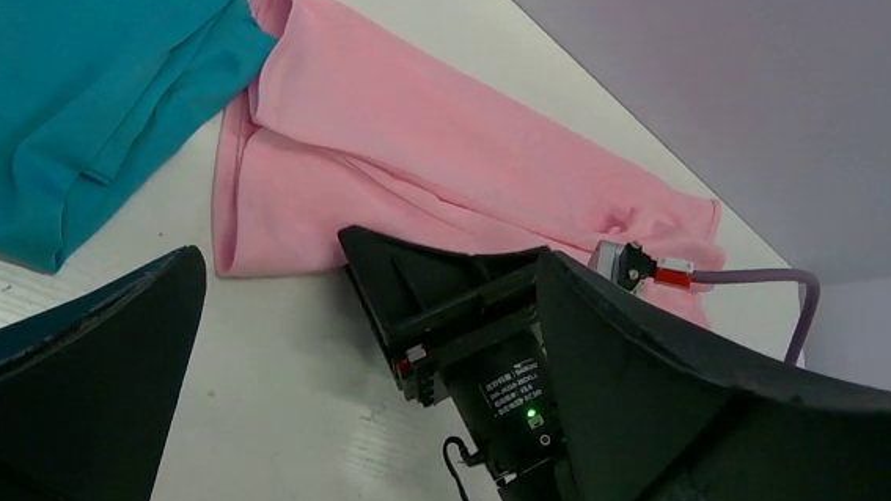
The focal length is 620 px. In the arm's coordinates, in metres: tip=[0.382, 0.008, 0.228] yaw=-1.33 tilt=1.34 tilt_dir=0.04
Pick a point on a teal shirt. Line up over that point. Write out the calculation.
Teal shirt: pixel (33, 43)
Spot straight below the gripper: (114, 343)
Gap right in the image ≈ -0.068 m
Gap up in the image ≈ 0.135 m
Image right, in the arm's axes = (cos(yaw), sin(yaw)) = (cos(-1.33), sin(-1.33)) = (0.238, -0.971)
Image up, in the arm's axes = (-sin(yaw), cos(yaw)) = (0.971, 0.238)
Move = gap right * image right + gap up * image up = -0.068 * (0.238, -0.971) + 0.135 * (0.971, 0.238) = (0.115, 0.098) m
Target = tip + move = (0.382, 0.008) + (0.115, 0.098) = (0.497, 0.106) m
Length of the move = sqrt(0.115^2 + 0.098^2) = 0.151 m
Lined up already (within 0.02 m)? 0.151 >= 0.02, so no
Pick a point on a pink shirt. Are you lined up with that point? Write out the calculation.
Pink shirt: pixel (412, 151)
Spot straight below the gripper: (114, 343)
Gap right in the image ≈ 0.185 m
Gap up in the image ≈ 0.156 m
Image right, in the arm's axes = (cos(yaw), sin(yaw)) = (cos(-1.33), sin(-1.33)) = (0.238, -0.971)
Image up, in the arm's axes = (-sin(yaw), cos(yaw)) = (0.971, 0.238)
Move = gap right * image right + gap up * image up = 0.185 * (0.238, -0.971) + 0.156 * (0.971, 0.238) = (0.196, -0.143) m
Target = tip + move = (0.382, 0.008) + (0.196, -0.143) = (0.578, -0.135) m
Length of the move = sqrt(0.196^2 + (-0.143)^2) = 0.243 m
Lined up (within 0.02 m)? 0.243 >= 0.02, so no
